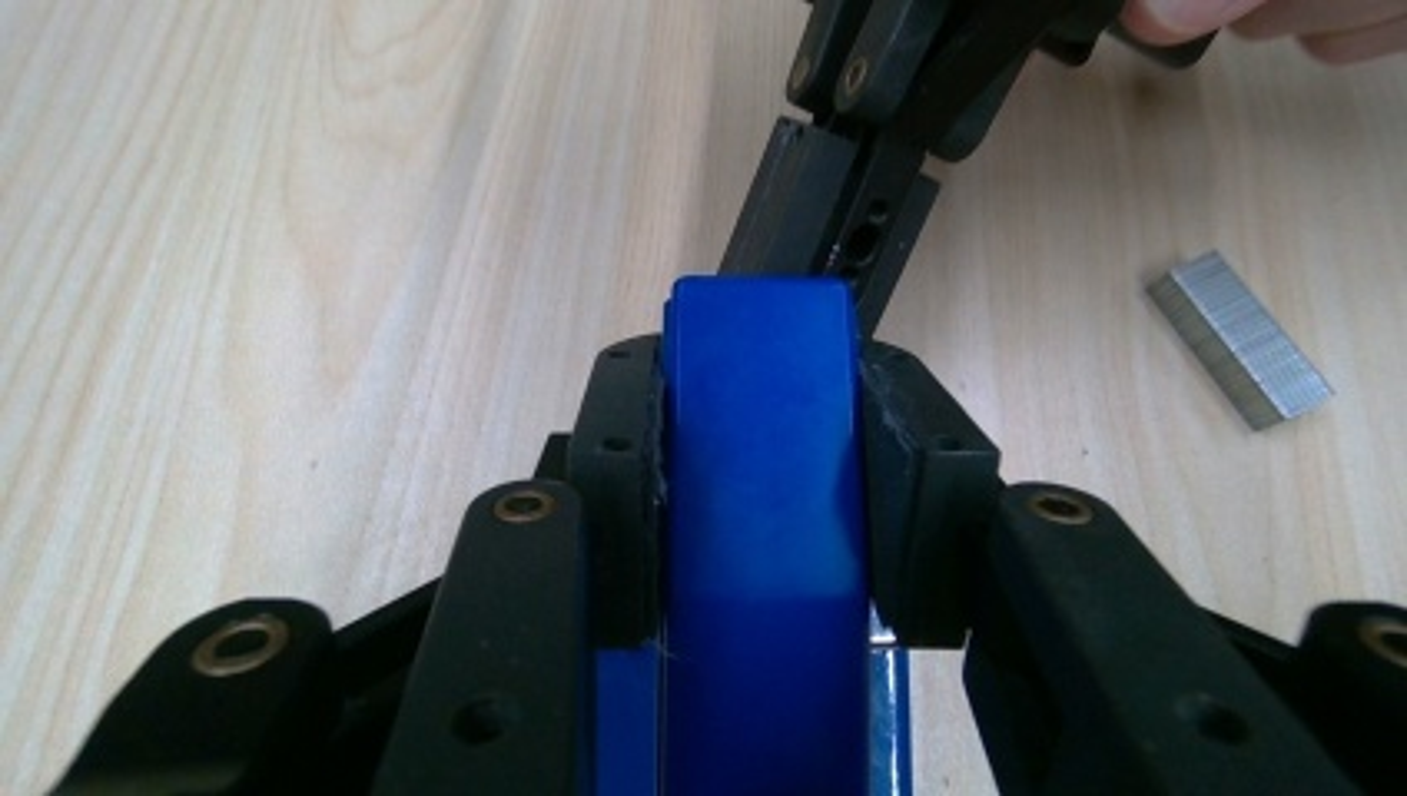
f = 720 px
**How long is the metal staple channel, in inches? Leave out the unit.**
1.4

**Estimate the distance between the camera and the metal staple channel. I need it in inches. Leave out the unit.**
5.5

